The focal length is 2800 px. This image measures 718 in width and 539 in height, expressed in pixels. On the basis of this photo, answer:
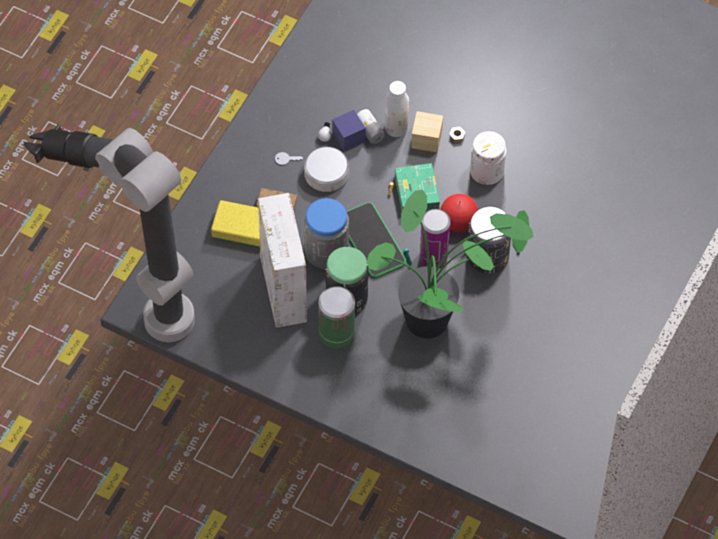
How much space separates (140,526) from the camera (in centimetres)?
576.1

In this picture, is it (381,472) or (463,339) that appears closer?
(463,339)

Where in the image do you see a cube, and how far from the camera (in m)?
[427, 132], 5.349 m

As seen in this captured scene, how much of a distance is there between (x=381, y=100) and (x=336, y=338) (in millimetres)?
562

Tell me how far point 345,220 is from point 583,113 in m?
0.58

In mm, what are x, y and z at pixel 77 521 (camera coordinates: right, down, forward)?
(-581, 520, 5765)

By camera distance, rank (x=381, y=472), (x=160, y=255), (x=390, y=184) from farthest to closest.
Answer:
(x=381, y=472), (x=390, y=184), (x=160, y=255)

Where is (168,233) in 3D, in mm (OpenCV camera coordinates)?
(-334, -63, 4899)

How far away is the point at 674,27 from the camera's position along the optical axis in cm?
554.3

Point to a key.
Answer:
[285, 158]

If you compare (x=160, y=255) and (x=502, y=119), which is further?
(x=502, y=119)

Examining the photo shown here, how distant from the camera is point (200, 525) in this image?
5763 millimetres

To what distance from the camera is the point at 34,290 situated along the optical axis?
6.05 metres

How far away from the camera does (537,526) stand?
16.358 ft

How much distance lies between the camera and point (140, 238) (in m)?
6.11

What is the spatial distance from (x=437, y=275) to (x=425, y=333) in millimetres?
140

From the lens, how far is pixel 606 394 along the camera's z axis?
5.12 m

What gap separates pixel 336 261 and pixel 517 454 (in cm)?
48.2

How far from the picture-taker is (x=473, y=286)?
206.11 inches
